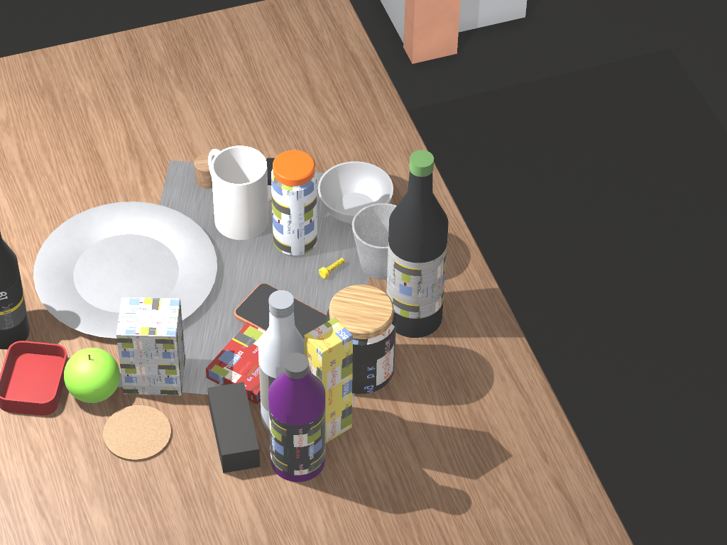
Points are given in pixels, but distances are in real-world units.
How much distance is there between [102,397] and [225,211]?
33.9 cm

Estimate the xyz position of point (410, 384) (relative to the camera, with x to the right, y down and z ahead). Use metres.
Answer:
(0.062, 0.146, 2.597)

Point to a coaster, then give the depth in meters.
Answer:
(137, 433), 2.534 meters

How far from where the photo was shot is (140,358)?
252.2cm

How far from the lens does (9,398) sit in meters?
2.57

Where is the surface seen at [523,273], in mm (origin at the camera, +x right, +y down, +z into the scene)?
(315, 2, 3912)

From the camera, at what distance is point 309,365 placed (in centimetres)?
244.1

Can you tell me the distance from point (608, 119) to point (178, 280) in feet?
5.64

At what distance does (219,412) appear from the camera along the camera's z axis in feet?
8.25

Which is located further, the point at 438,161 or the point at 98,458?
the point at 438,161

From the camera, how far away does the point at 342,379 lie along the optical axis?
2.46m

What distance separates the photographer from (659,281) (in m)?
3.90

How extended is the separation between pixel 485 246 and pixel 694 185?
0.47 m

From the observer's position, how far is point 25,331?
2.63 m

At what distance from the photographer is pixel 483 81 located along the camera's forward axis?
427.7 centimetres

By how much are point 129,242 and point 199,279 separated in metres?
0.12

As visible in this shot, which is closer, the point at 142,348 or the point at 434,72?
the point at 142,348

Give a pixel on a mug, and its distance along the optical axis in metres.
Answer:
(239,191), 2.690 metres
